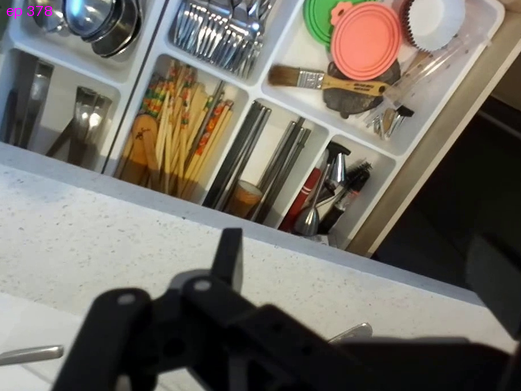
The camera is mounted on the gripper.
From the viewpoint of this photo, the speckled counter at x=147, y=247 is 44.0 centimetres away.
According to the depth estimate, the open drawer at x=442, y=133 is 54.3 centimetres from the camera.
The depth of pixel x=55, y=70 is 47.7 centimetres.
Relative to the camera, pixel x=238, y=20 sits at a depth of 47.1 centimetres.
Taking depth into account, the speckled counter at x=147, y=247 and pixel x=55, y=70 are 22.7 centimetres apart.
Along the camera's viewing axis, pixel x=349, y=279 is 52.3 centimetres out.
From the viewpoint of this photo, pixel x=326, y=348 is 8.3 centimetres away.
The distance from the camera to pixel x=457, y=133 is 52.9 centimetres.
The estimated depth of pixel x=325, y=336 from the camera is 57.1 centimetres.
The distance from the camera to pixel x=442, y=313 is 59.5 centimetres.
